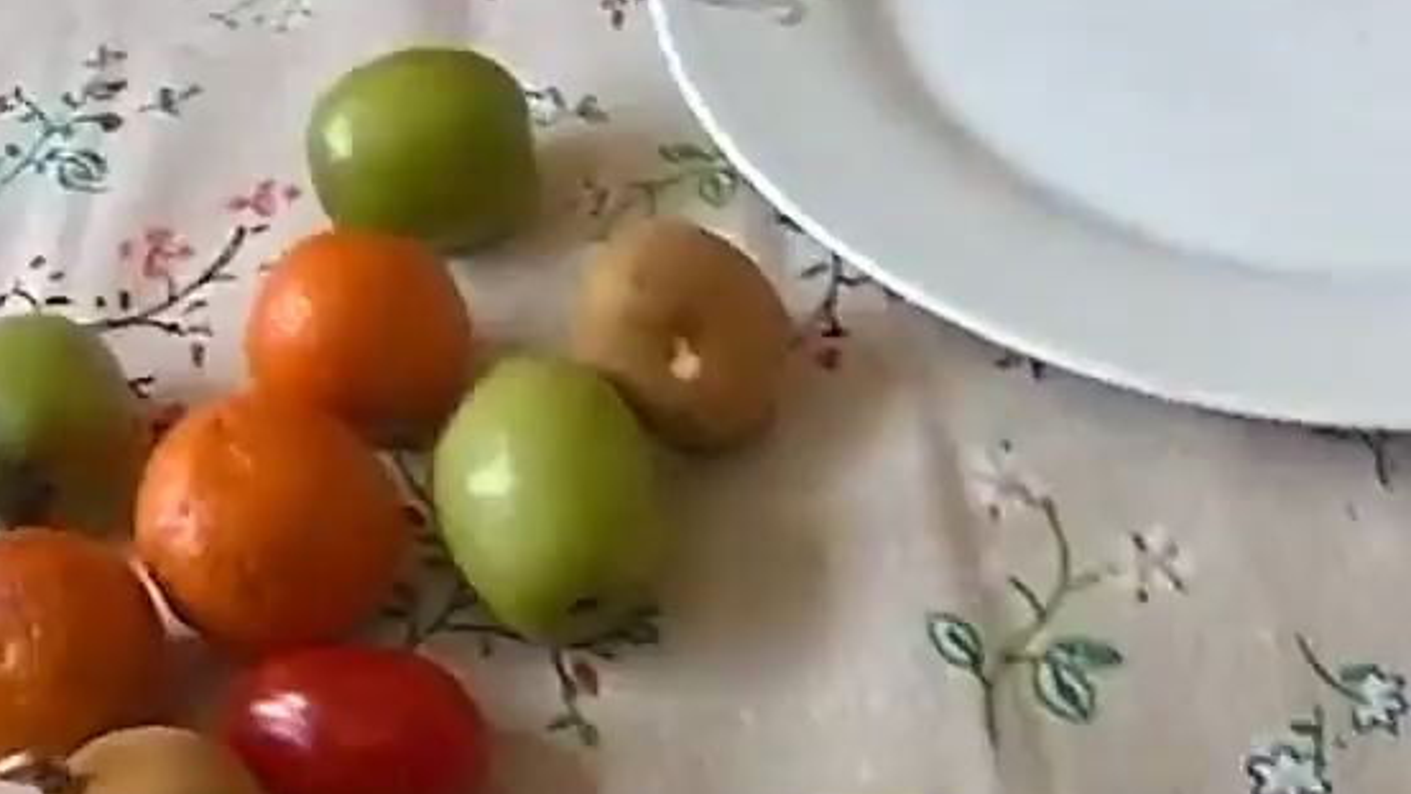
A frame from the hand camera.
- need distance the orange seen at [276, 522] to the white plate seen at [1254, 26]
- Roughly 6.6in.
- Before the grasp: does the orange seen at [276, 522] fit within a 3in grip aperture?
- yes
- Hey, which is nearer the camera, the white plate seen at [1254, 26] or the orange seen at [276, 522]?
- The orange is closest.
